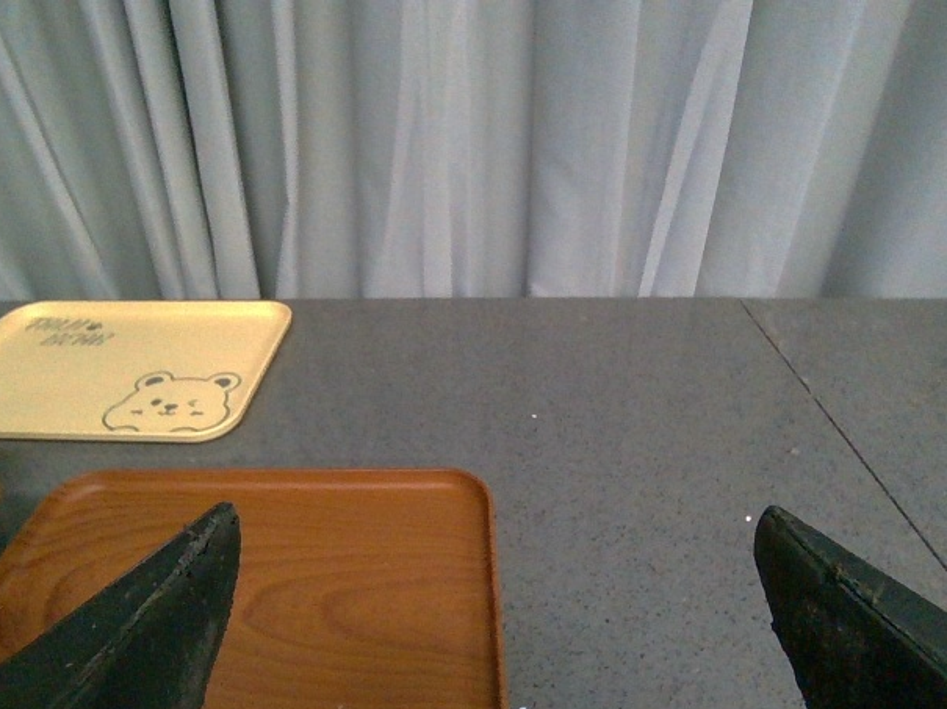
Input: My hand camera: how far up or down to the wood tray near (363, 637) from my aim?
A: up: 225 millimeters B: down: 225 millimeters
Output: B
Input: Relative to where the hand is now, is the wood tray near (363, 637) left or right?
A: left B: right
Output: A
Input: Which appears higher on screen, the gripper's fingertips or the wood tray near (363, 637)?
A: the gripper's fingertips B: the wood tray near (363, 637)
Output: A
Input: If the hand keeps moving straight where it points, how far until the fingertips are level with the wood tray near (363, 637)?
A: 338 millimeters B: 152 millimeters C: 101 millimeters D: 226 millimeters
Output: B
